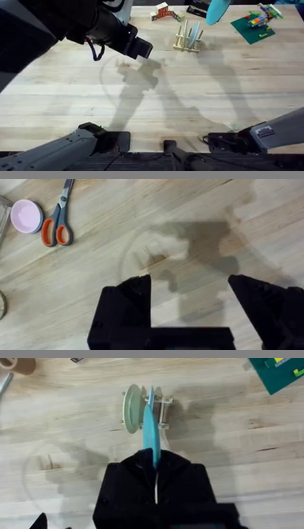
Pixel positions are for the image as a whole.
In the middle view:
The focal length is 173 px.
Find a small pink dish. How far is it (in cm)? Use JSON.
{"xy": [27, 215], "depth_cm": 42.2}
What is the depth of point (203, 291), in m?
0.388
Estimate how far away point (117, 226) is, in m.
0.402
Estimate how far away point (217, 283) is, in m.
0.382
